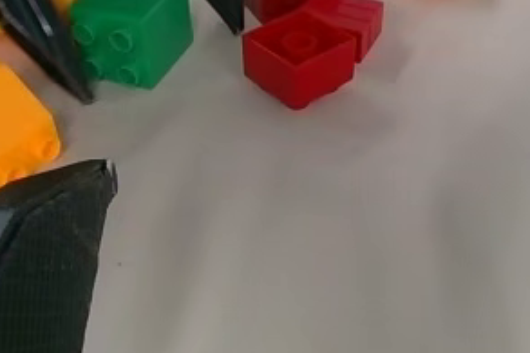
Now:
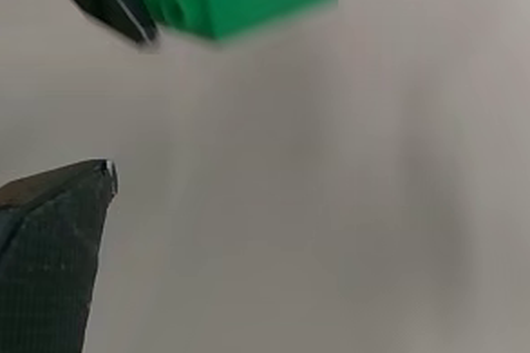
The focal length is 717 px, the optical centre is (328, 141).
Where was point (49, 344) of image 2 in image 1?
on the gripper
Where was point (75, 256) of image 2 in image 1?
on the gripper
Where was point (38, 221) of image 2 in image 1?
on the gripper
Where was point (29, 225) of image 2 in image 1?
on the gripper
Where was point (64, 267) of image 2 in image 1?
on the gripper
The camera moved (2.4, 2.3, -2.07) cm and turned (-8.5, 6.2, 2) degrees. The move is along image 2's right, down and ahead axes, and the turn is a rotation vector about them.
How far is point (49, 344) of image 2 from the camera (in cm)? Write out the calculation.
In image 1: it moves with the camera, so can't triangulate
Depth ≈ 8.0 cm
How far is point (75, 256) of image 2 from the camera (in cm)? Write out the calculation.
In image 1: it moves with the camera, so can't triangulate
Depth ≈ 8.9 cm
